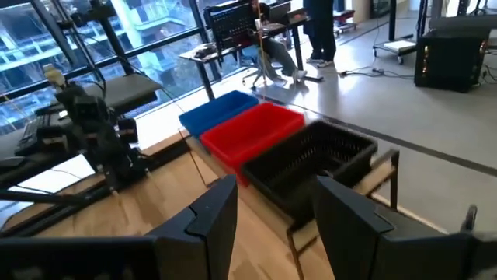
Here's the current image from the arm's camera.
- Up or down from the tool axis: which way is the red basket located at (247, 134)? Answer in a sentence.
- In the end effector's frame, pointing straight at the red basket located at (247, 134) requires the gripper to move down.
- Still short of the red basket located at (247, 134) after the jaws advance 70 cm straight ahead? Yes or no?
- No
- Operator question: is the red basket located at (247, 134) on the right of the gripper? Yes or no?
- No
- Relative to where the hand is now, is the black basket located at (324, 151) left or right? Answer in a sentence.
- It's right for the black basket located at (324, 151).
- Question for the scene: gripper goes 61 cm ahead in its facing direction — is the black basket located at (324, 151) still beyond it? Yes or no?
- No
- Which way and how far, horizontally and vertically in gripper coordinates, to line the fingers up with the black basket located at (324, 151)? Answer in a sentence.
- Shift 10.7 cm to the right and 10.4 cm down.
